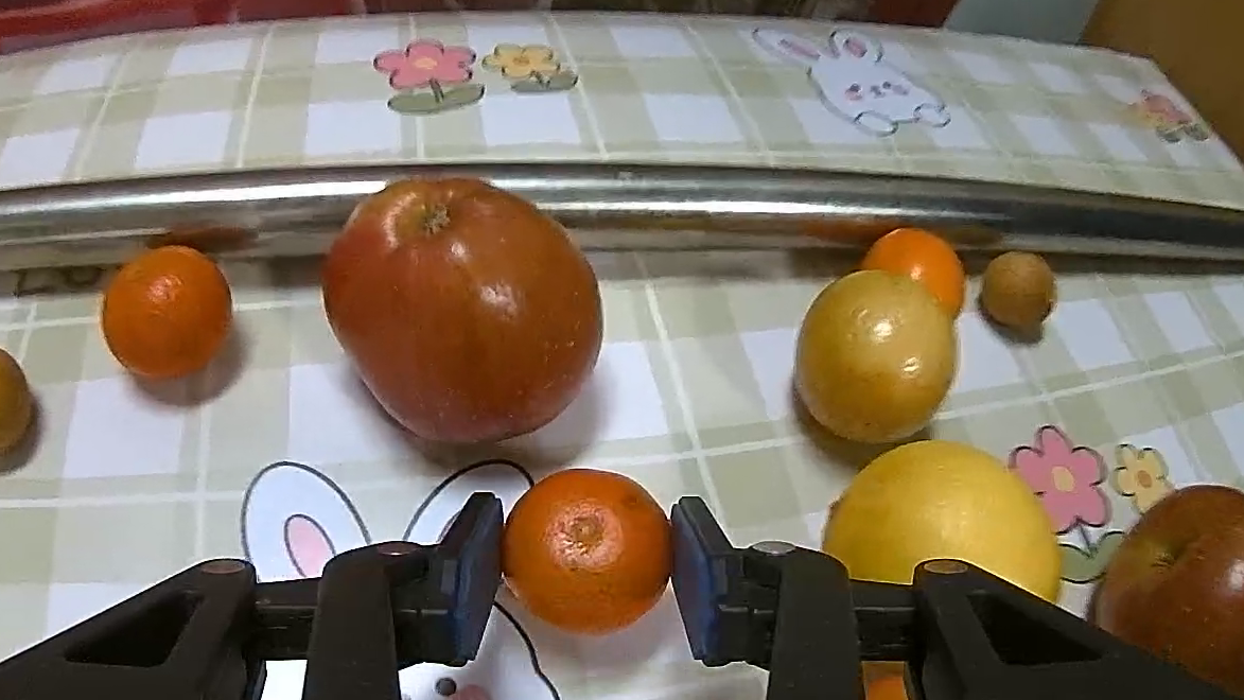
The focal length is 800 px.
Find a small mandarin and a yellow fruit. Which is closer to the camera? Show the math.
Small mandarin: at (588, 553), depth ≈ 14.1 cm
Yellow fruit: at (874, 356), depth ≈ 18.8 cm
Comparison: 14.1 < 18.8
Closer to the camera: small mandarin
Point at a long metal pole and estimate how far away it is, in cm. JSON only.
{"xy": [702, 203], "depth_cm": 23.2}
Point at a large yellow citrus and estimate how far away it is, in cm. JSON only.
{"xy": [941, 526], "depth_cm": 14.6}
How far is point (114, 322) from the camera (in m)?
0.178
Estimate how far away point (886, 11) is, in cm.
59.6
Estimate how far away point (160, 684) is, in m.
0.064
